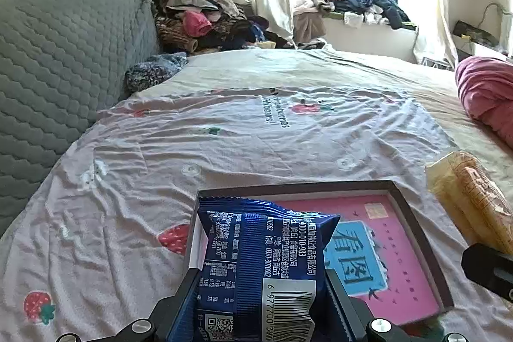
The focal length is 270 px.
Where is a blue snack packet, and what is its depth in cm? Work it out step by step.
Location: (262, 282)
Endpoints: (201, 276), (324, 282)
Size in pixels = sqrt((324 - 201)**2 + (282 - 276)**2) = 123 px
Real size ~ 5.1 cm
Distance from the camera = focal length * real size / size in pixels = 270 * 5.1 / 123 = 11.2 cm
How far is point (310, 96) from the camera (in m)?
0.715
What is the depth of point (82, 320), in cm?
25.8
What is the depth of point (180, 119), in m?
0.620
